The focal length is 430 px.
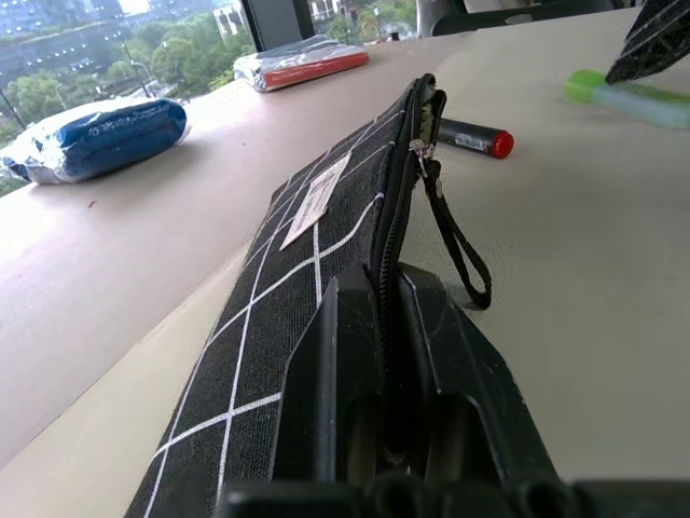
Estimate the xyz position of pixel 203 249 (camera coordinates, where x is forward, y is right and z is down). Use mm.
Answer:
(276, -92, -7)

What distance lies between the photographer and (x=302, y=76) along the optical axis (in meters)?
0.535

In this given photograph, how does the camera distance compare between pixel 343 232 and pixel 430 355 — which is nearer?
pixel 430 355

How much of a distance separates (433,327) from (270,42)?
87.2cm

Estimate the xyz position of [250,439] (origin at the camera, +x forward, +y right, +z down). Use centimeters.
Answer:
(11.0, -2.4, 4.7)

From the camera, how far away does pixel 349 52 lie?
1.894 ft

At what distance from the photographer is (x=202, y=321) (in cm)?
21.8

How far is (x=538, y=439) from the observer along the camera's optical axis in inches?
2.43

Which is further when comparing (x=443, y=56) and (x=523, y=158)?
(x=443, y=56)

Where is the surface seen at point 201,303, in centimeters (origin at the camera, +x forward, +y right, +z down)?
(22.8, -7.7, 2.3)

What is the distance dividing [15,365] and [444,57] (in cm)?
54.5

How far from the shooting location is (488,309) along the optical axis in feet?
0.570

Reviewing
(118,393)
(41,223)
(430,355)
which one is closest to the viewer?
(430,355)

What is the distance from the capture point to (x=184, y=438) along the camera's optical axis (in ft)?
0.438

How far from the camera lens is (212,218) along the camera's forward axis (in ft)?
1.019

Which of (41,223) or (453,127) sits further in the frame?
(41,223)

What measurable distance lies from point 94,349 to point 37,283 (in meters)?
0.121

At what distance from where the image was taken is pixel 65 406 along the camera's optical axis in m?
0.190

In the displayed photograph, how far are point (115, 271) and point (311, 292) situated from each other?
21.0 centimetres

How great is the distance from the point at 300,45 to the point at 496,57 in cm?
29.8

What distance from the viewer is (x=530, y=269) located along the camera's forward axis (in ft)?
0.614

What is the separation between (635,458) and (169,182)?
39.2 cm

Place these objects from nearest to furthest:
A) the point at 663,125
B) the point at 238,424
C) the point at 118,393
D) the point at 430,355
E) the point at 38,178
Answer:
the point at 430,355 < the point at 238,424 < the point at 118,393 < the point at 663,125 < the point at 38,178
